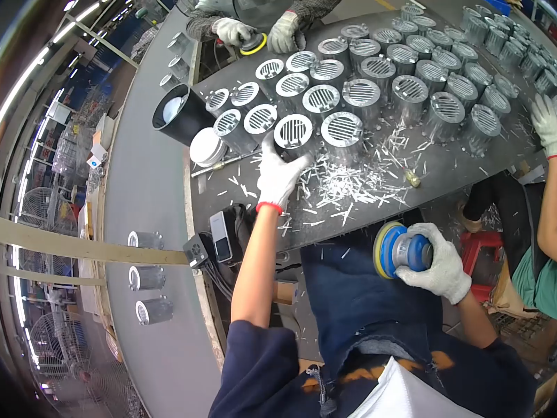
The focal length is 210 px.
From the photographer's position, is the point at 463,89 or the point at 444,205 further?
the point at 444,205

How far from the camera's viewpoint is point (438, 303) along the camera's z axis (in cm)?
37.9

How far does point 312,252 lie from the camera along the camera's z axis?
66.0 cm

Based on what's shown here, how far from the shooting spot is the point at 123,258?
1.253ft

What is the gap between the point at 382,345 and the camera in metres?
0.256

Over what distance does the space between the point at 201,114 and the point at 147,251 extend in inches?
17.73

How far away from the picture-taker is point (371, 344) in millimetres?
275

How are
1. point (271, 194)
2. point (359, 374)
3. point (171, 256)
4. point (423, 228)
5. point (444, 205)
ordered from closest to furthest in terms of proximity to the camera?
point (359, 374) → point (423, 228) → point (271, 194) → point (171, 256) → point (444, 205)

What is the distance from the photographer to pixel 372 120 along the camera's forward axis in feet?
1.484

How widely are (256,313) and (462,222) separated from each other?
1.253 metres

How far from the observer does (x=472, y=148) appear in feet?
1.148

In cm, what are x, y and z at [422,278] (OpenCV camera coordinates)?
(23.6, 11.8, 28.3)

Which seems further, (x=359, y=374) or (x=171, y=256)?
(x=171, y=256)

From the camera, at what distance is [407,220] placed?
587 mm

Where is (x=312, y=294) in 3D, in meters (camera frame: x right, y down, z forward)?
(0.099, 0.257, 0.598)

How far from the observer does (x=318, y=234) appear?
19.49 inches

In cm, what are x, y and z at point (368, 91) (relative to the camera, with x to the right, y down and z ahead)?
(20.2, -26.9, 40.5)

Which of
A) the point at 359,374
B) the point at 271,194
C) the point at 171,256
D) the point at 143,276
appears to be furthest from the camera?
the point at 143,276

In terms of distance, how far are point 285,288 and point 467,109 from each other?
119.6 cm

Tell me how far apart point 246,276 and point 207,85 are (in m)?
0.831

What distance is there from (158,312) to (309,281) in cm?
53.7

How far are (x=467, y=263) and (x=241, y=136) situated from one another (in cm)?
119.8
